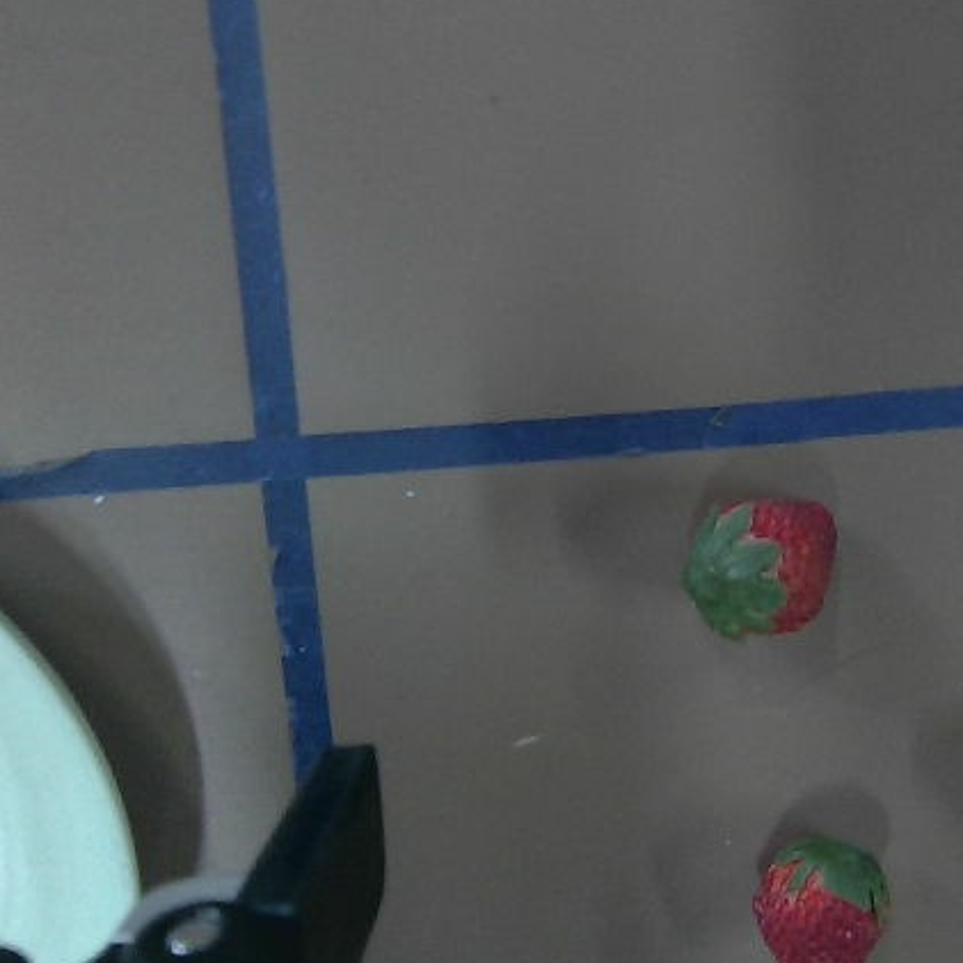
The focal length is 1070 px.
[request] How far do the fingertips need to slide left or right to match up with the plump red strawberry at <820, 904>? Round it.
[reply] Right: 3 cm
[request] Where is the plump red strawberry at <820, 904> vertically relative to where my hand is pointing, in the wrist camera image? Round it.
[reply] Down: 7 cm
